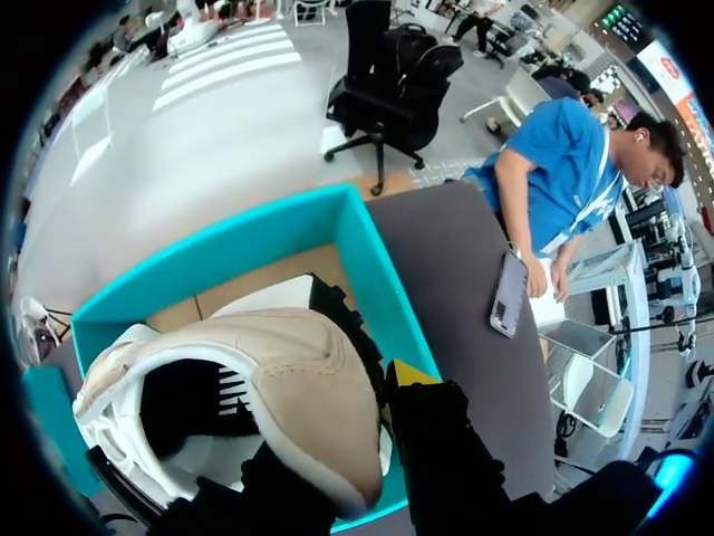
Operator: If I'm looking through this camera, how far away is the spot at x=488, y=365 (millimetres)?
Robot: Around 345 millimetres
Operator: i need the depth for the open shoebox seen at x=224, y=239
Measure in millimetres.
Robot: Around 170 millimetres
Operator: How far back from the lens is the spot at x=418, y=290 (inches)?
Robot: Around 14 inches
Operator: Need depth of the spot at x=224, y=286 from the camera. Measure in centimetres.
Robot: Around 26 centimetres
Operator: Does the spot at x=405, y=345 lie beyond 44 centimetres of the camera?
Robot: Nope
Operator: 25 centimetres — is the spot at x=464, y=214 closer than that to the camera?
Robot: Nope
